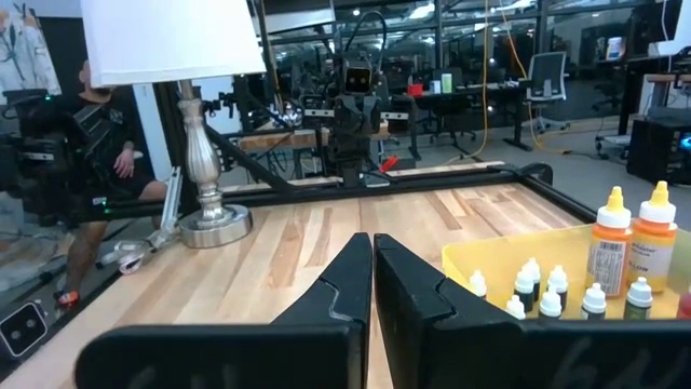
Out of point (239, 358) and point (76, 18), which is closer in? point (239, 358)
What's the z-distance of point (633, 78) from the camera? about 3.65 metres
Which of point (267, 172) and point (283, 255) is the camera farther from? point (267, 172)
Point (683, 118) — depth? about 2.92 metres
Kindly provide the distance between point (283, 255) and point (76, 18). about 3.40 metres
What distance separates point (73, 47) from the camera? about 2.80 metres
